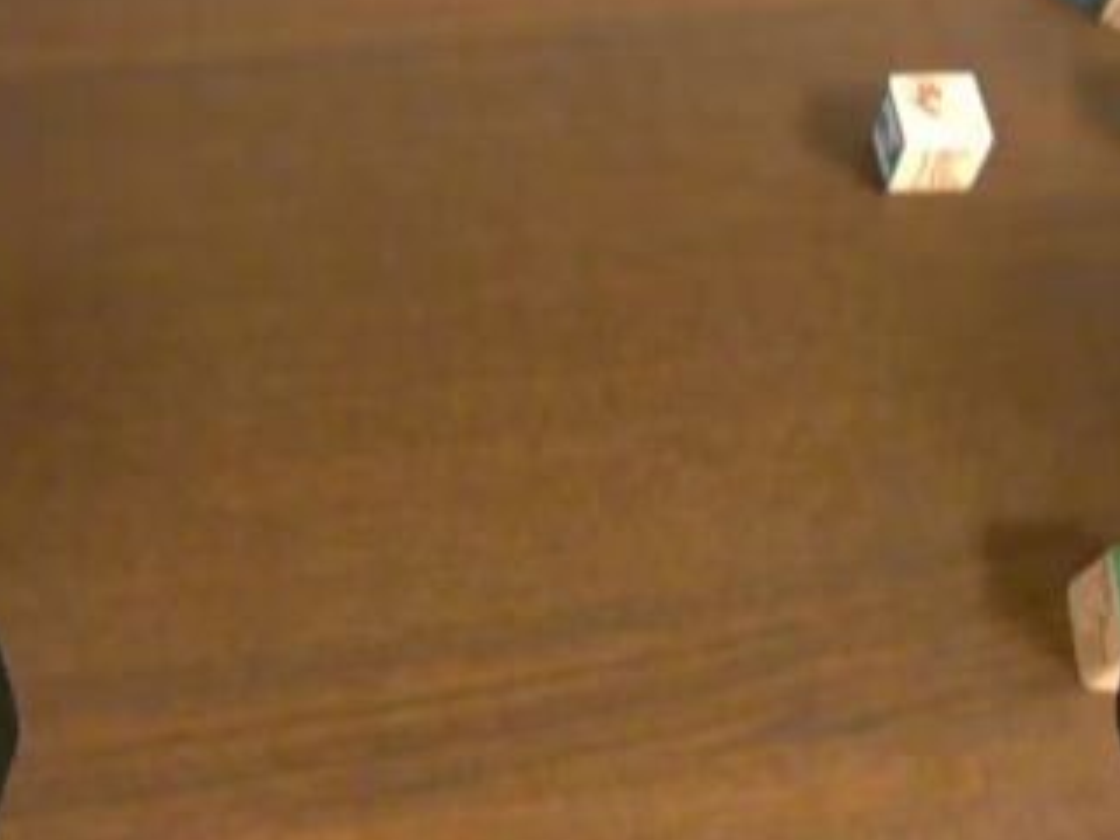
Edge to edge, how wide is the pale block @ (932, 124), in centimeters? Digits only.
4.0
What depth does the camera see the pale block @ (932, 124) at, in centimeters? Digits only.
38.6
